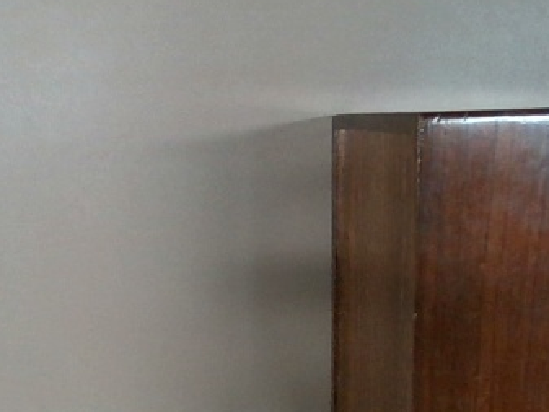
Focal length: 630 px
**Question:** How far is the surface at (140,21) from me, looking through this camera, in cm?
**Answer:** Approximately 52.9 cm.

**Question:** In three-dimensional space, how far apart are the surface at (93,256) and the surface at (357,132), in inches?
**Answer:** Looks like 9.9 in.

